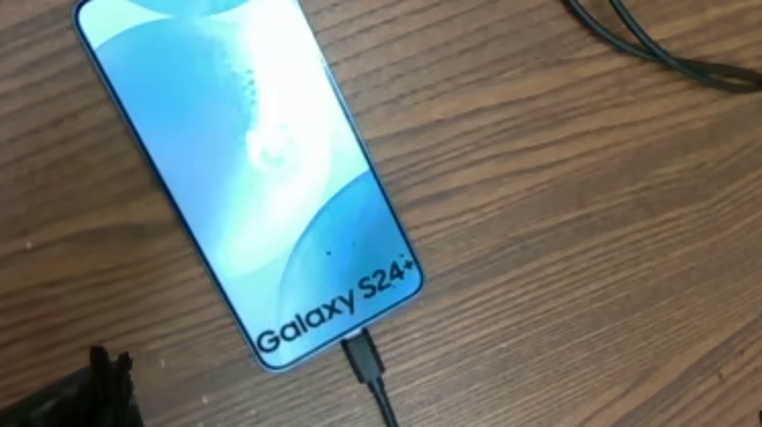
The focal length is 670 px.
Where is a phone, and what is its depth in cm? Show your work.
Position in the image: (199, 39)
Edges: (168, 192), (343, 104)
Size in pixels = sqrt((343 - 168)**2 + (192 - 104)**2) = 196 px
Real size ~ 7.3 cm
Depth = focal length * real size / size in pixels = 670 * 7.3 / 196 = 25.0 cm
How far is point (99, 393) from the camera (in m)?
0.086
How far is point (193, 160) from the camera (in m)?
0.248
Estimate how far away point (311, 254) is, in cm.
26.5
